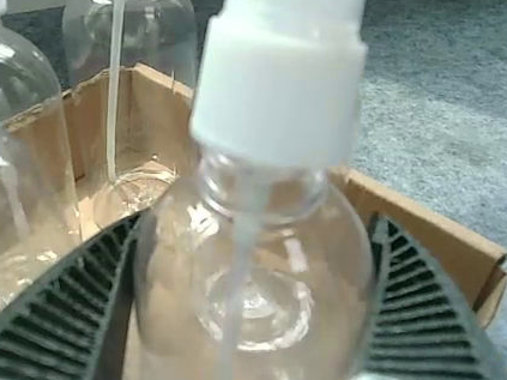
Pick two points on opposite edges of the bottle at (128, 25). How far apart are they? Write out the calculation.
Real size ≈ 4.0 cm
Opposite edges: (64, 32), (194, 19)
Size in pixels = √((194 − 64)² + (32 − 19)²) = 131 px
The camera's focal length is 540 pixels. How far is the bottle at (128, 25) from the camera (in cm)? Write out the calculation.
Distance from the camera = focal length × real size / size in pixels = 540 × 4.0 / 131 = 16.5 cm
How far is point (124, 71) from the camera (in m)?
0.167
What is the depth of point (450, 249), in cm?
16.0
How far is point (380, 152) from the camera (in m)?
0.253
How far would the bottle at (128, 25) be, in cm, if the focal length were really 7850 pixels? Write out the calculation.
Distance from the camera = focal length × real size / size in pixels = 7850 × 4.0 / 131 = 239.7 cm
